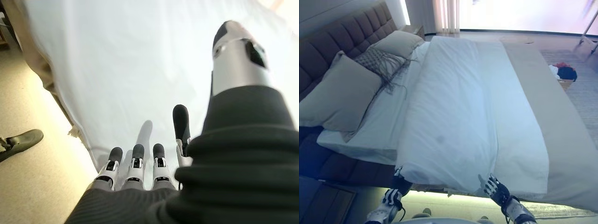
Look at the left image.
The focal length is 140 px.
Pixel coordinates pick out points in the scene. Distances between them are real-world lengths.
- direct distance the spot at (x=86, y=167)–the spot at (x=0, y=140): 29.5 cm
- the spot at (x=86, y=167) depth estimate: 50.3 cm
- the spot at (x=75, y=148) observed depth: 52.4 cm
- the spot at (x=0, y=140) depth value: 46.5 cm
